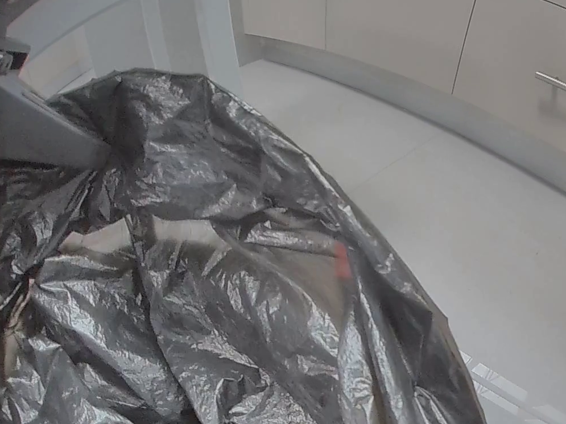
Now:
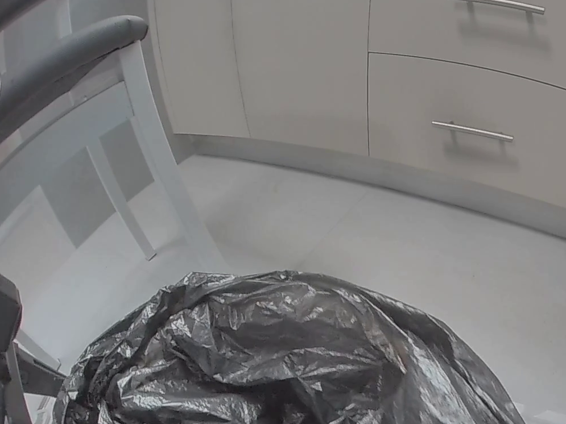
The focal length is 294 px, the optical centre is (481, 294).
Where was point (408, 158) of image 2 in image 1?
[496, 106]
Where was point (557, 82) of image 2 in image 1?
out of view
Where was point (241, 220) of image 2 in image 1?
[295, 132]
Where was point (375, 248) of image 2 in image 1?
[435, 195]
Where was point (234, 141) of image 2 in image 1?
[306, 51]
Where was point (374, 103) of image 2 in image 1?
[474, 36]
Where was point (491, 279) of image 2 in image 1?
[554, 263]
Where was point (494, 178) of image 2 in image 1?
out of view
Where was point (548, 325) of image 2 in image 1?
out of view
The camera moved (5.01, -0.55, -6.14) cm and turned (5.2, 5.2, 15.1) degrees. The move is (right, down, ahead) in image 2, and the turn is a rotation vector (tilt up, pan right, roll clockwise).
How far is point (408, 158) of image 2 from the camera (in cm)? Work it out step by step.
In image 1: (496, 106)
Lens distortion: too large to triangulate
Depth by eye ≈ 58.1 cm
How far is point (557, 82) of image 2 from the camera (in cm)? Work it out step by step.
In image 1: out of view, so can't triangulate
Depth by eye ≈ 41.7 cm
